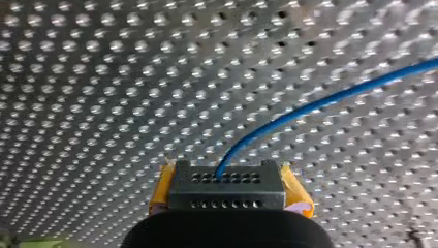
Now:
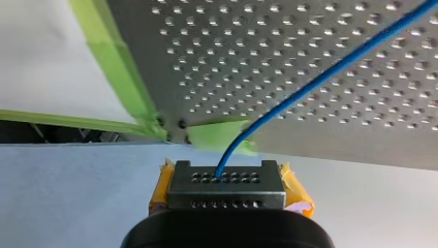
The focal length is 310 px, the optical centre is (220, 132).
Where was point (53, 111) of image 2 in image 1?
out of view
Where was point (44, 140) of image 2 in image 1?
out of view
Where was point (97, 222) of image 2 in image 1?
out of view
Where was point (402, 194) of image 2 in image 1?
out of view
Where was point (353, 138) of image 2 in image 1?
out of view
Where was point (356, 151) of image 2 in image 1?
out of view
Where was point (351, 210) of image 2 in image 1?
out of view
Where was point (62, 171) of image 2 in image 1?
out of view
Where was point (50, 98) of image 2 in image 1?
out of view
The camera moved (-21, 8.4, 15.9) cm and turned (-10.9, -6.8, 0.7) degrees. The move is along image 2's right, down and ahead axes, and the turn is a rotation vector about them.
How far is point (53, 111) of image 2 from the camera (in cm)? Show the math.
In image 1: out of view, so can't triangulate
Depth ~ 44.6 cm
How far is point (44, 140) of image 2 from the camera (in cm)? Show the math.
In image 1: out of view, so can't triangulate
Depth ~ 84.1 cm
